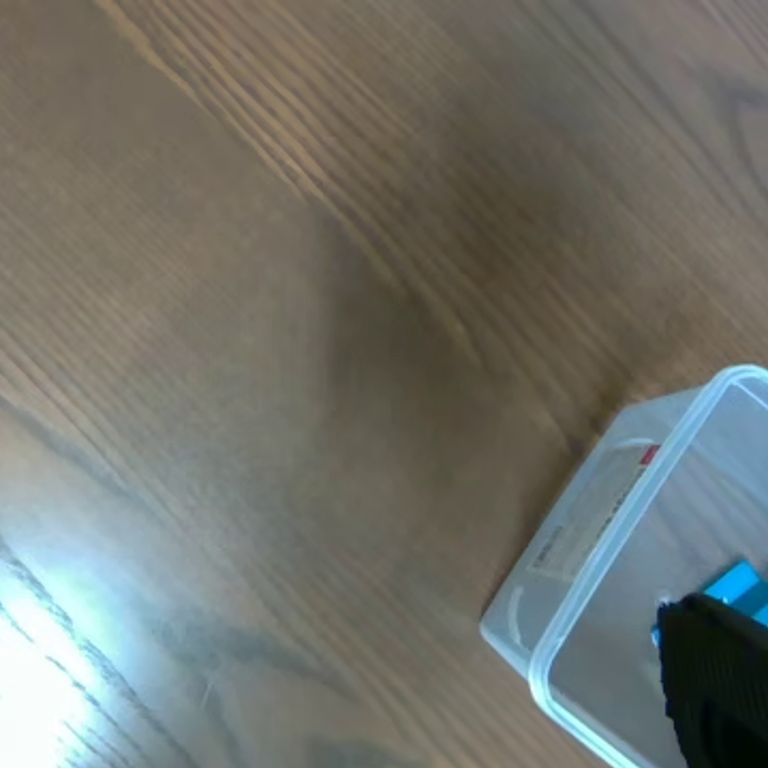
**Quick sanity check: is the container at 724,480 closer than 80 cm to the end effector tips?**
yes

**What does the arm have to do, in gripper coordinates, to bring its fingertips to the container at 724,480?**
right by 23.8 cm, down by 16.2 cm, forward by 27.8 cm

